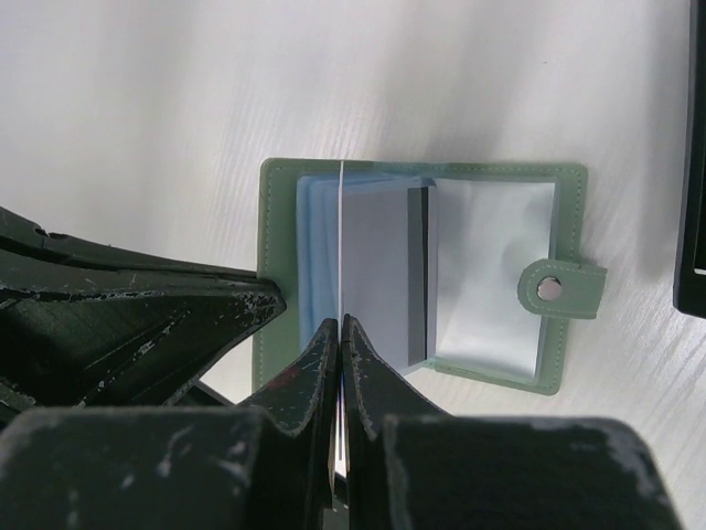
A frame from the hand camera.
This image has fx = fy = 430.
Hey, which is nearer the camera, the surface at (248, 343) or the surface at (172, 379)?
Answer:
The surface at (172, 379)
From this vantage point, how far off is the surface at (372, 384)?
Answer:
8.9 cm
Is the surface at (583, 148) nearer the camera than the surface at (415, 82) is? Yes or no?
Answer:
Yes
ok so the surface at (324, 388) and the surface at (241, 166), which one is further away from the camera in this shot
Answer:
The surface at (241, 166)
